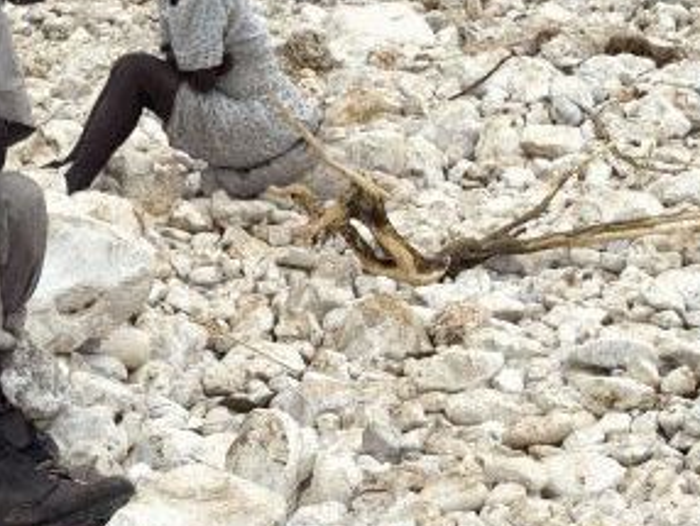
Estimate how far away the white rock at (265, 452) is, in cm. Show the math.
Opposite edges: (237, 431), (310, 474)
True span: about 17.2 cm
Apparent span = sqrt((310 - 237)^2 + (474 - 431)^2) = 85 px
Focal length: about 1550 px
Distance = focal length * true span / apparent span = 1550 * 17.2 / 85 = 313.6 cm
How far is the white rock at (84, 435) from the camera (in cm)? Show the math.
Opposite edges: (52, 440), (130, 440)
True span: about 16.3 cm
Apparent span = 130 - 52 = 78 px
Distance = focal length * true span / apparent span = 1550 * 16.3 / 78 = 323.9 cm
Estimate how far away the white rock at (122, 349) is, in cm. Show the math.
Opposite edges: (98, 349), (152, 349)
True span: about 13.5 cm
Apparent span = 152 - 98 = 54 px
Distance = focal length * true span / apparent span = 1550 * 13.5 / 54 = 387.5 cm
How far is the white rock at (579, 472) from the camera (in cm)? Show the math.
Opposite edges: (545, 474), (625, 474)
True span: about 16.2 cm
Apparent span = 625 - 545 = 80 px
Distance = focal length * true span / apparent span = 1550 * 16.2 / 80 = 313.9 cm
